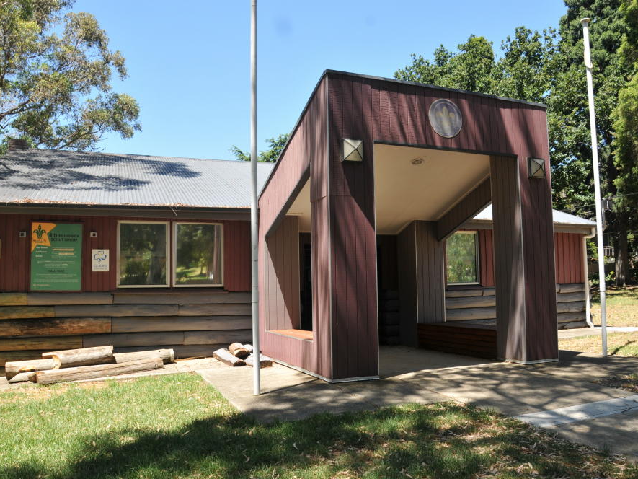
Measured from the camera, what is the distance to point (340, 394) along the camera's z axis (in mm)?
5457

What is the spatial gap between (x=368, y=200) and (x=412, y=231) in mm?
3650

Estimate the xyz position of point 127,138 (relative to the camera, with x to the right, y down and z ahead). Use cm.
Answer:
(-889, -468, 2309)

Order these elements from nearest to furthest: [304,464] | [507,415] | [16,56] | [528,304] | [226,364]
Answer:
[304,464] → [507,415] → [528,304] → [226,364] → [16,56]

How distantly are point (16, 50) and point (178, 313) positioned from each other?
13432 mm

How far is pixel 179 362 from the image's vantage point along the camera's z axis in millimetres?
8725

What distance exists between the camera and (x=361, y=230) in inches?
247

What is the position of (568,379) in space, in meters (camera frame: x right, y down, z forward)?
(2.99, 1.67, 5.95)

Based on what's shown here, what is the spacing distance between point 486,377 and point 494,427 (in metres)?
2.19

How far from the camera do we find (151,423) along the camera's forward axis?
460 cm

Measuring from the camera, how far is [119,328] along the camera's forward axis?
8.74m

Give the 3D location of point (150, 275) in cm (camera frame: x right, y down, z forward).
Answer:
(-312, 66, 918)

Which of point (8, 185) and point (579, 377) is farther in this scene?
point (8, 185)

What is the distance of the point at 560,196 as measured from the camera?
2599 centimetres

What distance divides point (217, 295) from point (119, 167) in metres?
4.67

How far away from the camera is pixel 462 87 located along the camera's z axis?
23473 millimetres

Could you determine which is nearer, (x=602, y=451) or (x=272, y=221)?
(x=602, y=451)

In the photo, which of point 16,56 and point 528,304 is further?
point 16,56

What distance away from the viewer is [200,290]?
9.34 m

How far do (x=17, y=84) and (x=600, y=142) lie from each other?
2501cm

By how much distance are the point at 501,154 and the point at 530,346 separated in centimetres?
275

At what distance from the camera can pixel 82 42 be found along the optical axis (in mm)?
20274

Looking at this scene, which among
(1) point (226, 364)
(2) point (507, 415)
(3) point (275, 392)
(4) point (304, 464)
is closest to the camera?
(4) point (304, 464)
